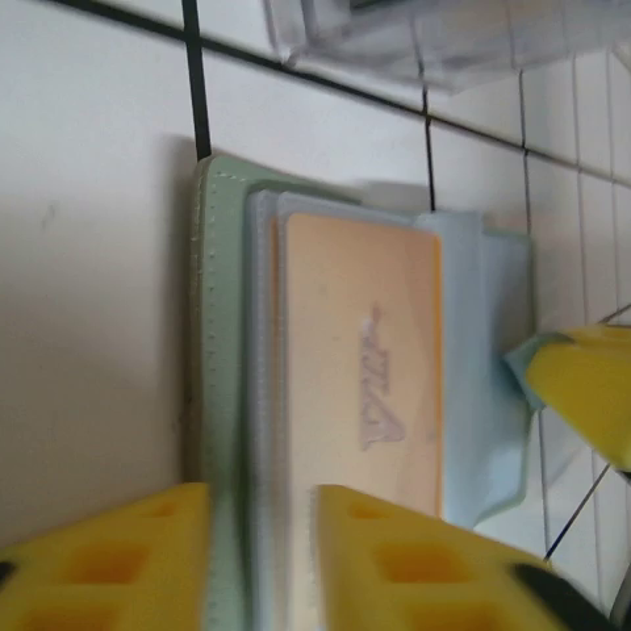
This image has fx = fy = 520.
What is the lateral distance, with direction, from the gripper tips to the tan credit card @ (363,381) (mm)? 22 mm right, more or less.
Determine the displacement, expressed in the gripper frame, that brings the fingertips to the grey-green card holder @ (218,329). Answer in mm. Move the gripper 8 mm left, 27 mm up and 18 mm forward.
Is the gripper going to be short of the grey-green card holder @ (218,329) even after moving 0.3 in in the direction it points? Yes
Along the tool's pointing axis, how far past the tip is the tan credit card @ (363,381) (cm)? Something like 2.7 cm.
